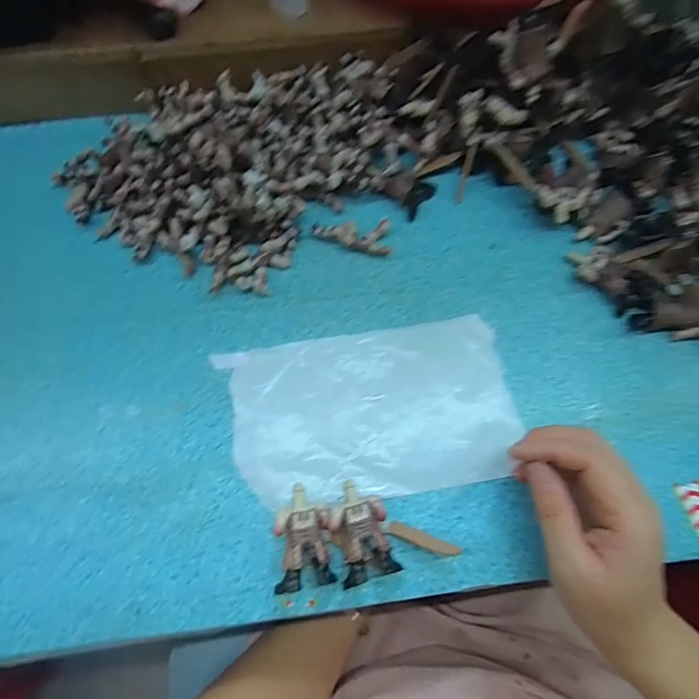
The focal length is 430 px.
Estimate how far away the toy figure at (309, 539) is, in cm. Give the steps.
Endpoints: (296, 483), (320, 585)
Physical size ≈ 6.5 cm
Size in the image = √((320 - 296)² + (585 - 483)²) = 105 px
Depth = focal length × physical size / size in the image = 430 × 6.5 / 105 = 26.6 cm
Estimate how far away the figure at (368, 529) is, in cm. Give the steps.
Endpoints: (350, 481), (382, 574)
Physical size ≈ 6.3 cm
Size in the image = √((382 - 350)² + (574 - 481)²) = 98 px
Depth = focal length × physical size / size in the image = 430 × 6.3 / 98 = 27.6 cm
